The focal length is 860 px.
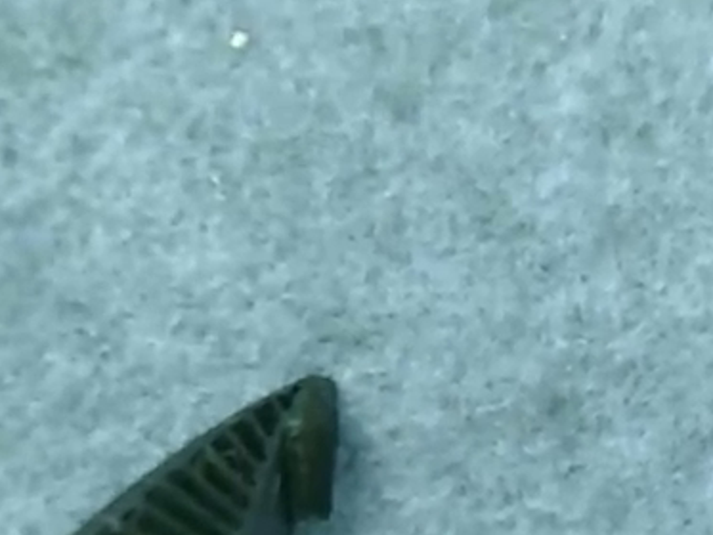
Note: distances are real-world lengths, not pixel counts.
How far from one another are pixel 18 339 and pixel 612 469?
0.083 metres

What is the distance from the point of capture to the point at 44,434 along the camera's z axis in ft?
0.373

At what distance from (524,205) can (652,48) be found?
2.7cm

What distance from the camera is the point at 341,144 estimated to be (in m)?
0.111

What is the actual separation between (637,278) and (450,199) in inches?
1.16

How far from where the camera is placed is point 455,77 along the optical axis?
0.364 ft

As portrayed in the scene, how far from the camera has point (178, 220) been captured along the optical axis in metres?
0.110

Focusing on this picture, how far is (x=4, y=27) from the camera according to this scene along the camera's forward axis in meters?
0.104

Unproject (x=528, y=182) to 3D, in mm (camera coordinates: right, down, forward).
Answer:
(23, -11, 115)

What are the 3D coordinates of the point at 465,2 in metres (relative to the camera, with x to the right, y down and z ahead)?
(0.014, -0.034, 0.110)

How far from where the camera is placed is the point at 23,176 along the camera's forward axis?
10.7 centimetres

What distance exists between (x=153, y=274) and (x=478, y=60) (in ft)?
0.165

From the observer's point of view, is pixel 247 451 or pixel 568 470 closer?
pixel 247 451

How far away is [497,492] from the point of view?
0.402 ft

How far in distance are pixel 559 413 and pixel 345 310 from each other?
3.4 cm

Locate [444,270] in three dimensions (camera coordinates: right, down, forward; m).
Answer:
(0.012, 0.000, 0.116)

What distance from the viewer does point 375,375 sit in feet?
0.384

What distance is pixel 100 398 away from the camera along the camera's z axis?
4.47 inches

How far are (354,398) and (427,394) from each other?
0.033 ft
